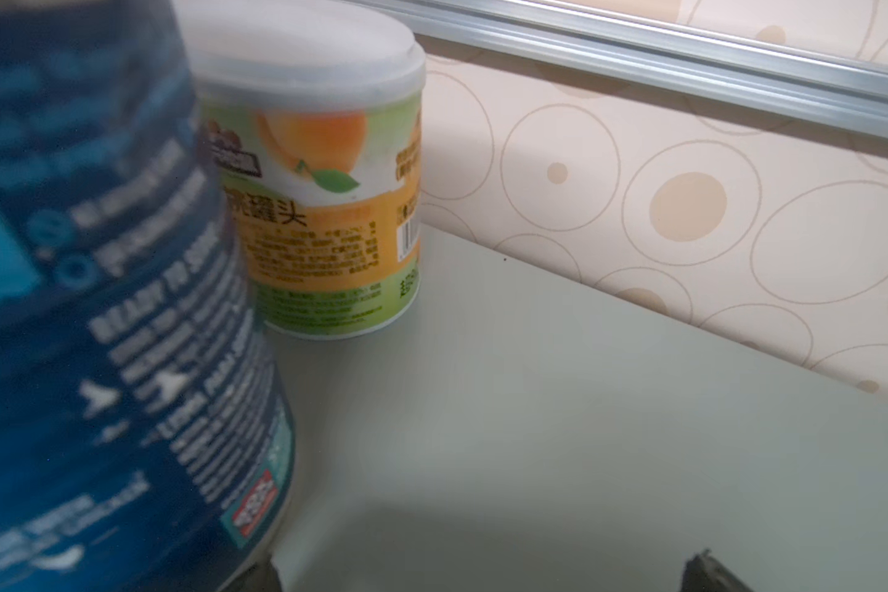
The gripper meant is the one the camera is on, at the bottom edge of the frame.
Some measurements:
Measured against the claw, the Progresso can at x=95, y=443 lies left.
